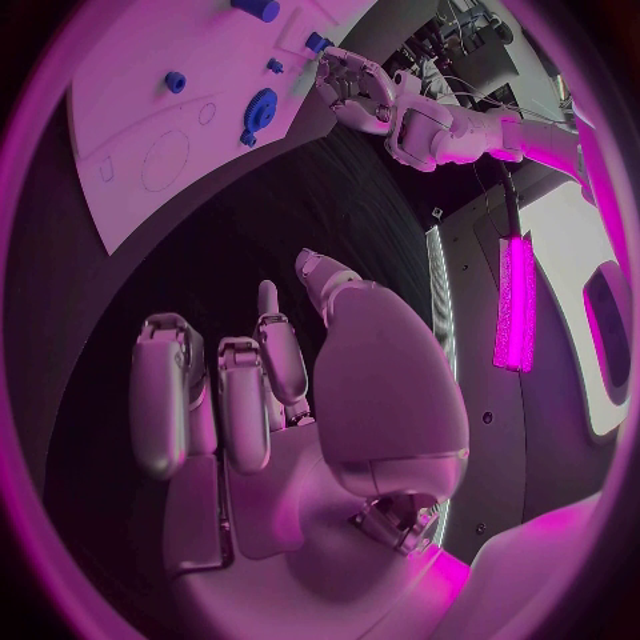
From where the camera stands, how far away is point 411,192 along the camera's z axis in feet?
7.87

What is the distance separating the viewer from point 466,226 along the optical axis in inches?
71.30

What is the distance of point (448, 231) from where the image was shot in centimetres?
212.1

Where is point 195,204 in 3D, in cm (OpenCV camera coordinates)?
(-20.6, -15.9, 24.7)

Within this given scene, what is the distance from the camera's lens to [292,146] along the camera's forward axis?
1.410 feet

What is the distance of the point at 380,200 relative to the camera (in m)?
1.73

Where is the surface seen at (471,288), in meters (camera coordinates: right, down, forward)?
(1.608, -0.257, 1.436)

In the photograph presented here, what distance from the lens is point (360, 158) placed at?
1.74 metres

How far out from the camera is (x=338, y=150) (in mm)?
1432

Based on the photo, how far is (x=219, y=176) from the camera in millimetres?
259

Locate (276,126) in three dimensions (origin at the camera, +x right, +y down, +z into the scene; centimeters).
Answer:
(-7.7, -31.2, 27.8)

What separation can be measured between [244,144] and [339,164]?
1.46 meters

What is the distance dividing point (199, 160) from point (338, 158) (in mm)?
1605

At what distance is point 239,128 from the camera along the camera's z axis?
0.20 meters
